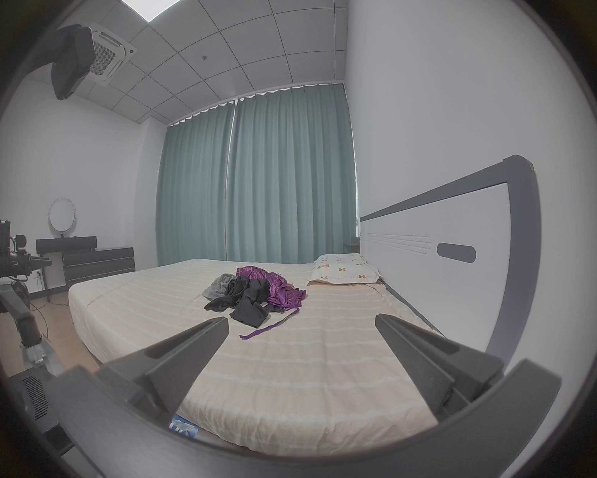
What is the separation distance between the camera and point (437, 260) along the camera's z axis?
0.399 meters

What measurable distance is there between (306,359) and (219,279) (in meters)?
0.586

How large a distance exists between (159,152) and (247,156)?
6.628ft

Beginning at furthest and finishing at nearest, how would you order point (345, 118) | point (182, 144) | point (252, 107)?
point (182, 144) > point (252, 107) > point (345, 118)

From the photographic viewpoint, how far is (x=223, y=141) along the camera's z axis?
6.763ft

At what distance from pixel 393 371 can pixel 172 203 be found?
3.206m

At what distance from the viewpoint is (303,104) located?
6.087 ft

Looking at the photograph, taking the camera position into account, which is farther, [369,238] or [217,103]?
[217,103]

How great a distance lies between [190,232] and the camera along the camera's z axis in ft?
7.273

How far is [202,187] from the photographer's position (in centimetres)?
214.4

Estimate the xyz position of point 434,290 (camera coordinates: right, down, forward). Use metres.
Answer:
(0.432, 0.161, 0.403)

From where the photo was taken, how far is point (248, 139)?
1.996m

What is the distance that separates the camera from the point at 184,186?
220.1 centimetres

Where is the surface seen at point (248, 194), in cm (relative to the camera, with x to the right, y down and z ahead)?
(-65.8, -59.2, 203.4)

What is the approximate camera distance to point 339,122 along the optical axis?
1.787 meters

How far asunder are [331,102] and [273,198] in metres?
1.579

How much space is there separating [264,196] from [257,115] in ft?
4.162

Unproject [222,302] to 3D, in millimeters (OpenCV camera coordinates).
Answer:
(-329, 276, 637)

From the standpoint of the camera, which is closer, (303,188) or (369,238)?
(369,238)

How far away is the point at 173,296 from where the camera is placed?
2.276 ft

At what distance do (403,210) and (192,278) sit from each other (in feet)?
4.526

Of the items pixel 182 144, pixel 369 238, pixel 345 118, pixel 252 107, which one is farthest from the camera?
pixel 182 144
